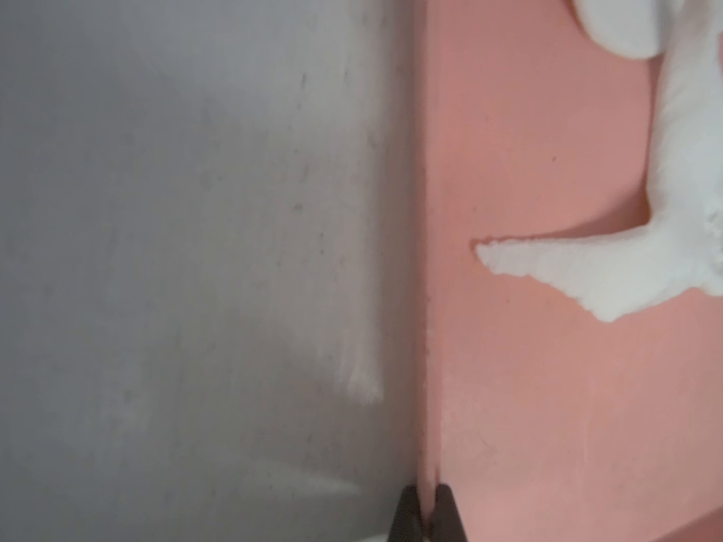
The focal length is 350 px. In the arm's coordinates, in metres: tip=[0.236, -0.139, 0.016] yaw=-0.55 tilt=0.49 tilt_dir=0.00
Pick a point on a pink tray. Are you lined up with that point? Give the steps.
Pink tray: pixel (583, 422)
Spot straight below the gripper: (398, 481)
Offset right in the picture ≈ 0.062 m
Offset up in the picture ≈ 0.005 m
Picture right, in the arm's axes = (cos(yaw), sin(yaw)) = (cos(-0.55), sin(-0.55)) = (0.853, -0.523)
Picture up, in the arm's axes = (-sin(yaw), cos(yaw)) = (0.523, 0.853)
Move = offset right * picture right + offset up * picture up = 0.062 * (0.853, -0.523) + 0.005 * (0.523, 0.853) = (0.056, -0.028) m
Goal = tip + move = (0.236, -0.139) + (0.056, -0.028) = (0.292, -0.167) m
Distance to move = sqrt(0.056^2 + (-0.028)^2) = 0.063 m
Lined up (within 0.02 m)? 0.063 >= 0.02, so no
